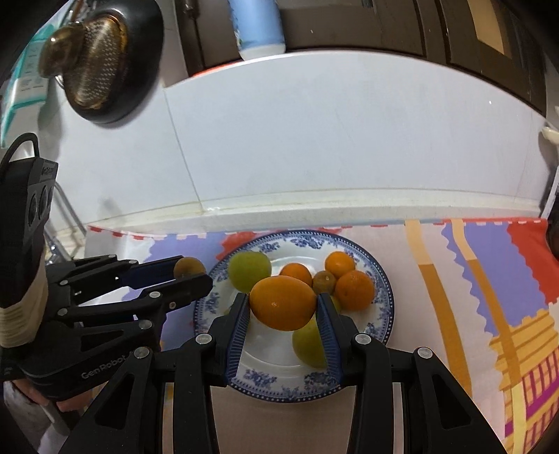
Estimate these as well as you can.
Find the distance between the blue-and-white plate at (380, 279) and the camera.
A) 0.220 m
B) 0.106 m
Answer: A) 0.220 m
Checking: how far is the point at (329, 212) from my camera right now?
A) 0.530 m
B) 0.959 m
C) 0.292 m
Answer: C) 0.292 m
How far is the point at (329, 212) from the blue-and-white plate at (380, 279)?
A) 0.288 m
B) 0.185 m
C) 0.076 m
D) 0.118 m
Answer: D) 0.118 m
What's the camera's distance to the point at (276, 165)?
A) 0.493 m
B) 0.081 m
C) 0.148 m
D) 0.270 m
Answer: D) 0.270 m
What distance is the point at (447, 339) from the camera at?
A) 0.290 m
B) 0.157 m
Answer: B) 0.157 m
Could you tell me how far apart the point at (227, 293) and the point at (447, 339) really are?
A) 0.172 m
B) 0.256 m
Answer: B) 0.256 m
Measure the straight-line distance from the point at (276, 165) to the point at (215, 370).
A) 0.428 m
B) 0.252 m
C) 0.729 m
Answer: B) 0.252 m
Please report the distance between the lens and the point at (451, 137).
A) 0.042 m
B) 0.199 m
C) 0.092 m
D) 0.019 m
Answer: B) 0.199 m
